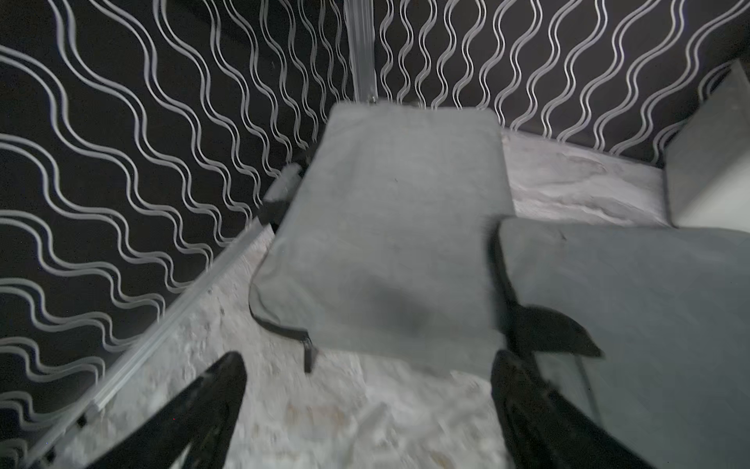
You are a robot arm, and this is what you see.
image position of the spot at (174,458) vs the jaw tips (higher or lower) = Lower
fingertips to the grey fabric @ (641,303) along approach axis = 11 centimetres
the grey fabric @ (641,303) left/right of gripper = Right
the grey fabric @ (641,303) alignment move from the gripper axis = 23 centimetres to the right, then 6 centimetres down
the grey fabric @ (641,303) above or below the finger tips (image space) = Above
